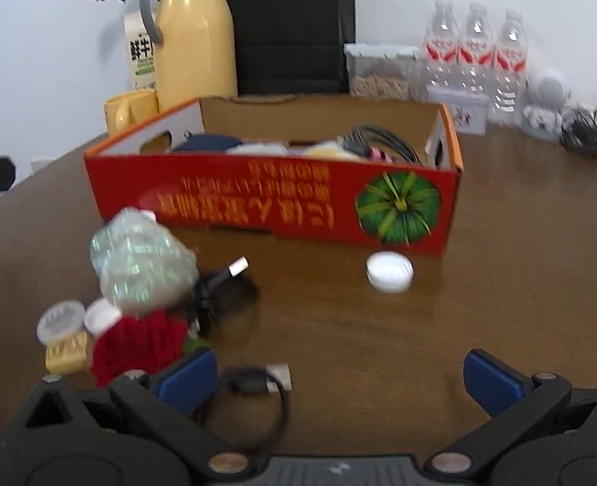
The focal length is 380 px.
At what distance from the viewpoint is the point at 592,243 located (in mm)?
274

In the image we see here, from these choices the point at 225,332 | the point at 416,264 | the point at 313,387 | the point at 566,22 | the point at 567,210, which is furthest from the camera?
the point at 566,22

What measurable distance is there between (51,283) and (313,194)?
228mm

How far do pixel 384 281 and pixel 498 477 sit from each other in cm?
19.4

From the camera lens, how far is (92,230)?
33.7 cm

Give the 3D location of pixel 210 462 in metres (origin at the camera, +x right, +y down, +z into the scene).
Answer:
(-0.016, 0.037, 0.056)

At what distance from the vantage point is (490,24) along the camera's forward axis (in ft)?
1.762

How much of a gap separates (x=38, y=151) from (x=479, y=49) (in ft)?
4.645

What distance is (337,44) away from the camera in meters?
0.566

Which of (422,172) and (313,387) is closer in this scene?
(313,387)

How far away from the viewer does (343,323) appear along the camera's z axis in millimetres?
219

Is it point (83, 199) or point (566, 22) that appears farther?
point (566, 22)

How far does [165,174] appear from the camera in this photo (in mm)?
293

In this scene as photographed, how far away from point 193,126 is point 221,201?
9.70 inches

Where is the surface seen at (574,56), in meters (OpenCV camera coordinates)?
(0.495, -0.358, 0.502)

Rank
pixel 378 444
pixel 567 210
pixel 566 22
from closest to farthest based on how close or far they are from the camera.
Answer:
pixel 378 444, pixel 567 210, pixel 566 22

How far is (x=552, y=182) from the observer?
15.32 inches

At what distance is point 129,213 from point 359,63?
471 millimetres

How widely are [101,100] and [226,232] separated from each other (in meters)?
0.901

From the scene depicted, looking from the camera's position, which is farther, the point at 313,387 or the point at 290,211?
the point at 290,211

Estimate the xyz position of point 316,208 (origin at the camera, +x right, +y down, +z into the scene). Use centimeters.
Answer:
(1.3, -2.5, 27.4)

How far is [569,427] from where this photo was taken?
0.219ft

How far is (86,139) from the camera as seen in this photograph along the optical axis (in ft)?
3.365
